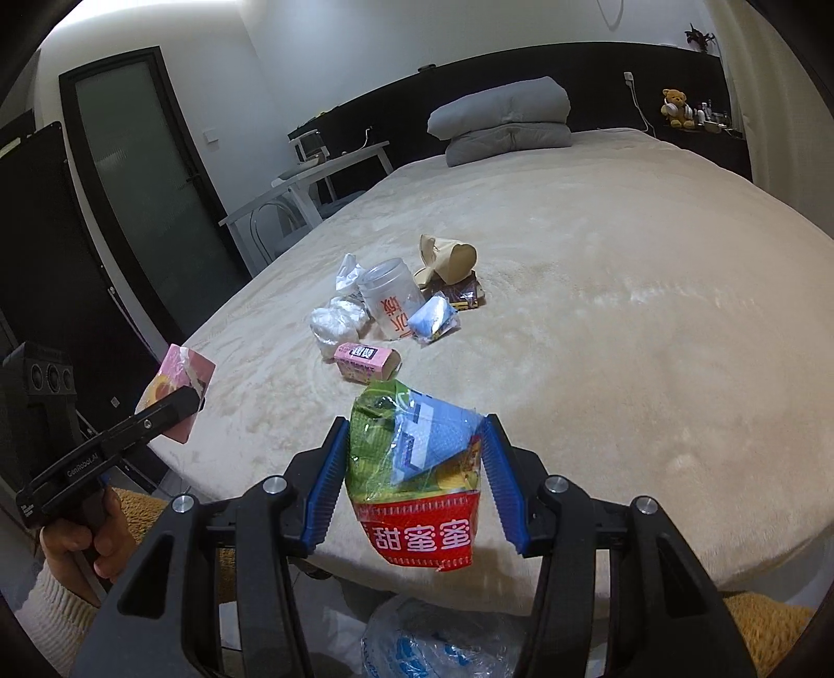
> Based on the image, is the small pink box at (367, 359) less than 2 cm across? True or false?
false
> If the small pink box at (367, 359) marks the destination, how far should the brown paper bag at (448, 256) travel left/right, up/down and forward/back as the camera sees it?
left by 8.1 cm; down by 11.1 cm; back by 4.2 cm
